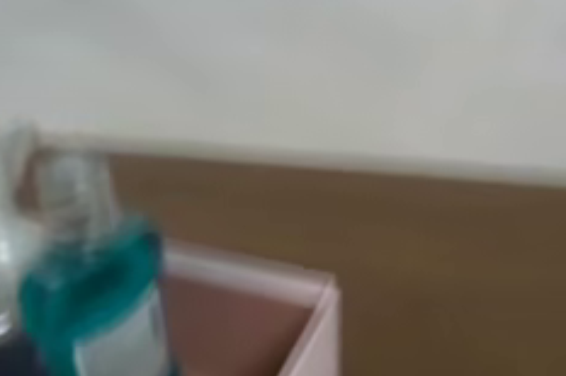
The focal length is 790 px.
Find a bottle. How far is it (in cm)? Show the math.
Pixel: (95, 321)
Edges: (23, 324), (162, 304)
Apparent span = sqrt((162 - 23)^2 + (324 - 304)^2) = 140 px
Physical span ≈ 6.9 cm
Distance = focal length * physical span / apparent span = 790 * 6.9 / 140 = 38.9 cm
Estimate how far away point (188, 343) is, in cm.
45.9
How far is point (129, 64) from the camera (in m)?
0.694
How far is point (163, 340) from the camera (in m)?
0.406
